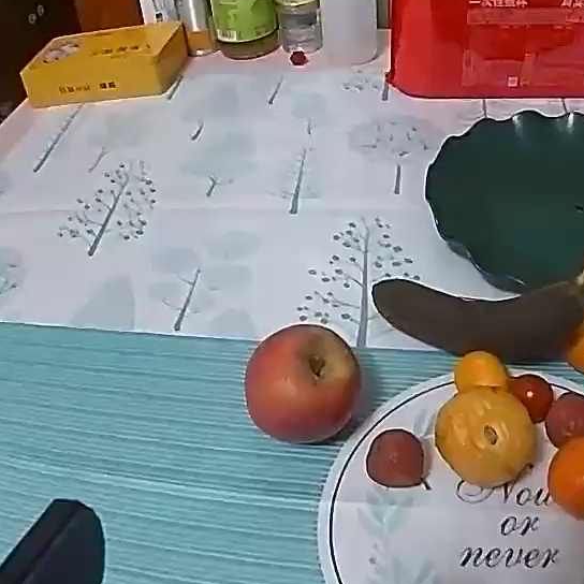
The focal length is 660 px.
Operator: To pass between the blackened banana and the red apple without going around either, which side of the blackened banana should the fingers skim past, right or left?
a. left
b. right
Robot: a. left
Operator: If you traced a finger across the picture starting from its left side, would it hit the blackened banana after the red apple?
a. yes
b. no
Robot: a. yes
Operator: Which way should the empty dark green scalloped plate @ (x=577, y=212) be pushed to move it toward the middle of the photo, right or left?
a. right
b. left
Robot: b. left
